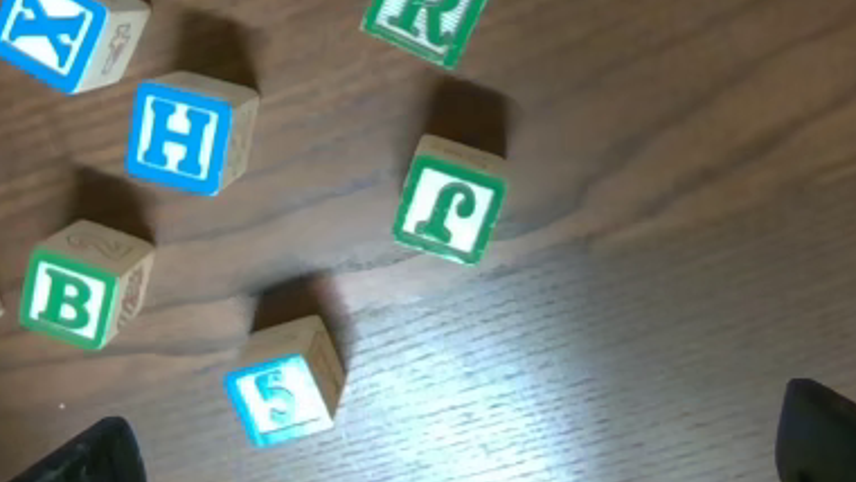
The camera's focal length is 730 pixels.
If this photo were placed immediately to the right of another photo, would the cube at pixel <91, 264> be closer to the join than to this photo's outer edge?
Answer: Yes.
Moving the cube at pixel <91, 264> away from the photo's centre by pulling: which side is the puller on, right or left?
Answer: Left.
